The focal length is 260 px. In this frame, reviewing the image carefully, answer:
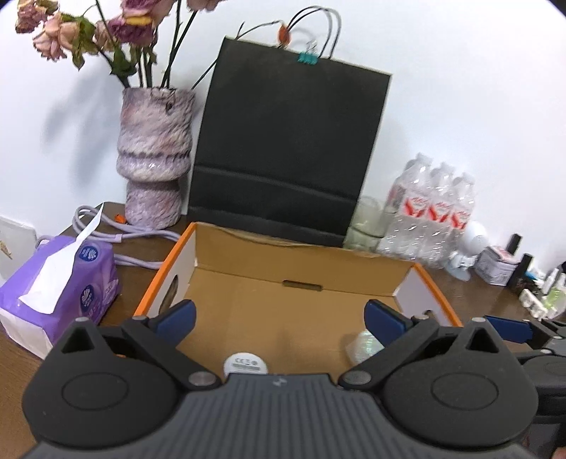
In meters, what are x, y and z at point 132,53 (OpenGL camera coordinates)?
(-0.218, 0.271, -0.272)

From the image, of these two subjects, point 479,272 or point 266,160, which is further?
point 479,272

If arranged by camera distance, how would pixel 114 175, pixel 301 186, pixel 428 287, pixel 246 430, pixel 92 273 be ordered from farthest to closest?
1. pixel 114 175
2. pixel 301 186
3. pixel 428 287
4. pixel 92 273
5. pixel 246 430

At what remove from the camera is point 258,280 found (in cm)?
37.6

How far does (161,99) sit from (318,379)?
0.394 metres

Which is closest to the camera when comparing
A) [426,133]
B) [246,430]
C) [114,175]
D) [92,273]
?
[246,430]

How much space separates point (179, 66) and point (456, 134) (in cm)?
57.6

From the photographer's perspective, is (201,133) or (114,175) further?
(114,175)

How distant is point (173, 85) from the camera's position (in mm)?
411

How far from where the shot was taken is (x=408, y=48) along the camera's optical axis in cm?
36.8

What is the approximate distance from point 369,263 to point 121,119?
0.446 meters

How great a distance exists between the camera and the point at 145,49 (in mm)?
252

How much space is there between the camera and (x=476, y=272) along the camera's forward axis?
22.21 inches

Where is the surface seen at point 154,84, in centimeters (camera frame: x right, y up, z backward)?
(-24.2, 29.4, -40.3)

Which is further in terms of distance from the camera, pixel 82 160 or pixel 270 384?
pixel 82 160

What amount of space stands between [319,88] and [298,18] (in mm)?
183

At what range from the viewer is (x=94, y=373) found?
4.9 centimetres

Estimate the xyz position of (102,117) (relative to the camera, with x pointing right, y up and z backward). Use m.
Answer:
(-0.385, 0.259, -0.429)

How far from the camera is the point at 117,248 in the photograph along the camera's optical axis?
14.02 inches

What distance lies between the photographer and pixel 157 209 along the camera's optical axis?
0.414 m

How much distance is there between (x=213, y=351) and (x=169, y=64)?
37.3 centimetres

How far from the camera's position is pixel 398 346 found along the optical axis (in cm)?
7.4

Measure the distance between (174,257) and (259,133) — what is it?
210mm
